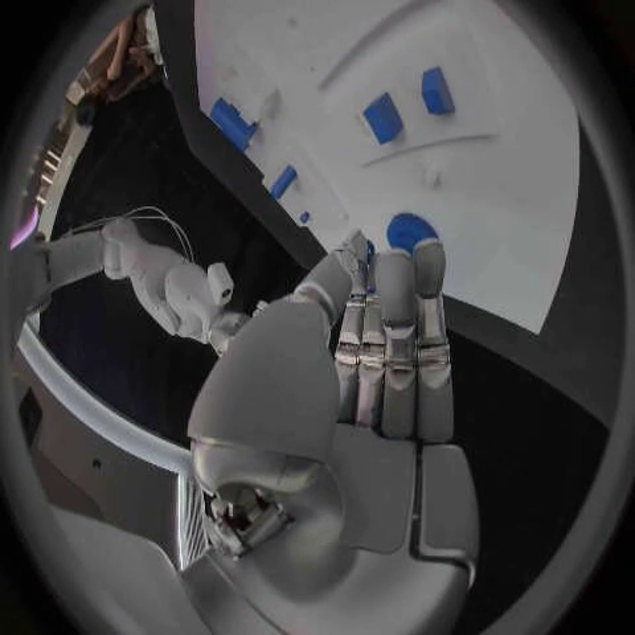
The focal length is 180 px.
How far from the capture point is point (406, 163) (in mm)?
110

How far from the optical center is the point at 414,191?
0.417ft

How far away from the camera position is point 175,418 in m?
1.080

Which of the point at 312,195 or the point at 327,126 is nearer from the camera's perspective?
the point at 327,126

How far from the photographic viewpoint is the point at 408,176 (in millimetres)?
120

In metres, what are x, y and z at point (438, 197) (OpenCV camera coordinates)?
(0.097, -0.078, 0.114)

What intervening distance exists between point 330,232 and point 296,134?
169mm

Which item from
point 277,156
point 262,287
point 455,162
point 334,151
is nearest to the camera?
point 455,162

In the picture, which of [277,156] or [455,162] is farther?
[277,156]

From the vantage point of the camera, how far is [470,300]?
17.2 centimetres

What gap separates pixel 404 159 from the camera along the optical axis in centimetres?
10.9

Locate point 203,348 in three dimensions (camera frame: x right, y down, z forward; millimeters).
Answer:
(-781, 165, 1052)

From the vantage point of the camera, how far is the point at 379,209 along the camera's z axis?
182mm

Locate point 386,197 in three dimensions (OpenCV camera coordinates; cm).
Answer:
(6.8, -9.7, 15.8)

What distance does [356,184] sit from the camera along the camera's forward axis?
172mm

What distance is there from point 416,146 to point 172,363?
1428 millimetres

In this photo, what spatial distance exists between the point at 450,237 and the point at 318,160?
6.09 inches

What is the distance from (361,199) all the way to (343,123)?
0.080 metres

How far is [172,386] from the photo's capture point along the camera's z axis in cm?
100.9

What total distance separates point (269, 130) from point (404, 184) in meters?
0.174

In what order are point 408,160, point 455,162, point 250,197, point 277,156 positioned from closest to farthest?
point 455,162 < point 408,160 < point 277,156 < point 250,197

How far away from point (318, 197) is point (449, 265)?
18.3 centimetres

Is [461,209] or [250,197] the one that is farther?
[250,197]
